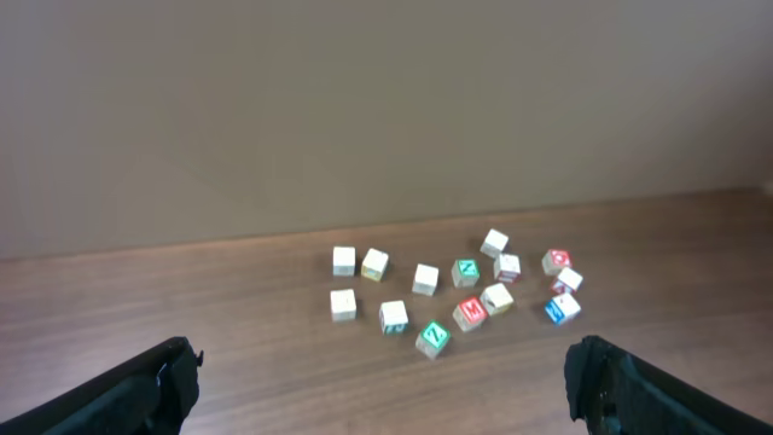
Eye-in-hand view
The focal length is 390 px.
Tell me the sideways offset of the pale soccer-ball cube at pixel 342,296 relative to the end effector. (Unit: cm)
Left by 5.9 centimetres.
Tell me the sideways offset of the red-lettered cube at pixel 471,314 relative to the end effector. (Unit: cm)
Right by 11.2 centimetres.
Tell me the sideways offset of the green-faced cube at pixel 433,337 relative to the end effector. (Unit: cm)
Right by 5.7 centimetres.
